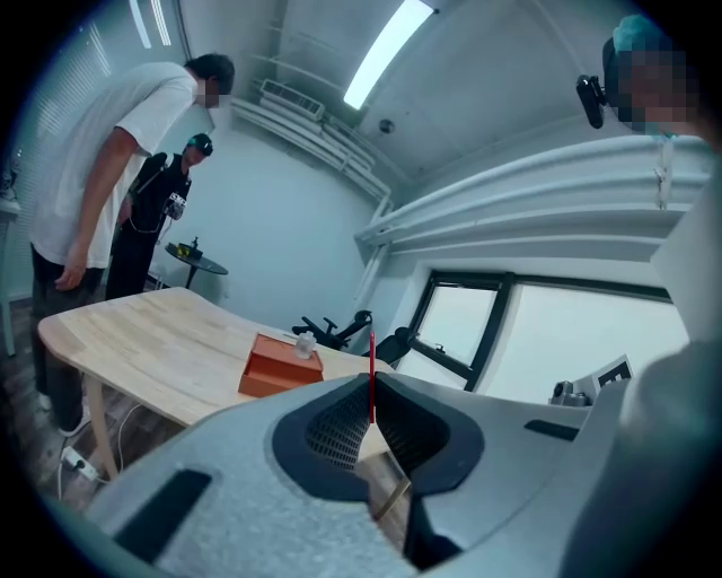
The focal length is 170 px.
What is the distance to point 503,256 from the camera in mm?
1054

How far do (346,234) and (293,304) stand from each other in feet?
4.356

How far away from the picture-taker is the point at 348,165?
2.102 metres

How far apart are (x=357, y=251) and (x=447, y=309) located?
1.633 metres

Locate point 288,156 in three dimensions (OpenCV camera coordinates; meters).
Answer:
(-1.159, -2.003, 2.059)

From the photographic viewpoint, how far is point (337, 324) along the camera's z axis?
2652 mm

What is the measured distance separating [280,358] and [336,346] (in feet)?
4.388

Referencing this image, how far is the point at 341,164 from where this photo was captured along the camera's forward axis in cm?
209.7

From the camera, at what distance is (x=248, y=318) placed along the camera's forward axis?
82.86 inches

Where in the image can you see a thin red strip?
[372, 356]

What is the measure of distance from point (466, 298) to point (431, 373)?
796 millimetres

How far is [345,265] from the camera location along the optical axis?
103.26 inches

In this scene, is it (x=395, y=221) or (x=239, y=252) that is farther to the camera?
(x=239, y=252)

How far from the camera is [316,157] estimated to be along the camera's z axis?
224.6 cm

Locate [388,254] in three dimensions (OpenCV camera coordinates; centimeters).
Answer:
(35.0, -52.3, 252.2)

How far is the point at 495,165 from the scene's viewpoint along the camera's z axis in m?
1.283

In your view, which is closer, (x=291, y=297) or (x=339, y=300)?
(x=291, y=297)

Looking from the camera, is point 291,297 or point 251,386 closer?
point 251,386
